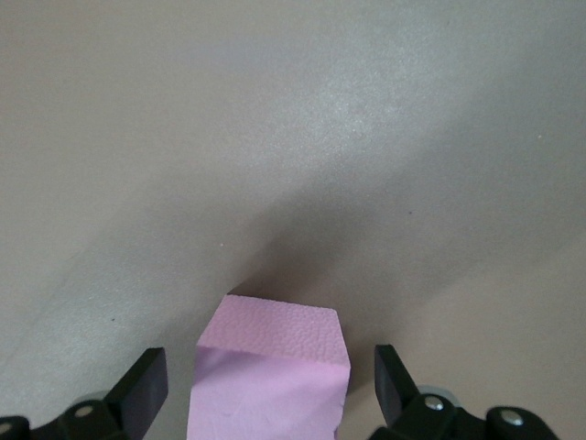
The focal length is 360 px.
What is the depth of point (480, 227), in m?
0.187
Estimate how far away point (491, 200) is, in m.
0.186
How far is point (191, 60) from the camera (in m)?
0.177
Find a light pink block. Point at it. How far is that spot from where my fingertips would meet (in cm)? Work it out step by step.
Where the fingertips would meet: pixel (271, 350), depth ≈ 16.4 cm
Light pink block: pixel (273, 364), depth ≈ 13.6 cm
Ahead = object depth - fingertip depth = 13.6 - 16.4 = -2.8 cm
Right of the fingertips ≈ 0.2 cm
Down from the fingertips ≈ -0.5 cm
Straight-line distance = √(ahead² + right² + down²) = √((-2.8)² + 0.2² + (-0.5)²) = 2.9 cm
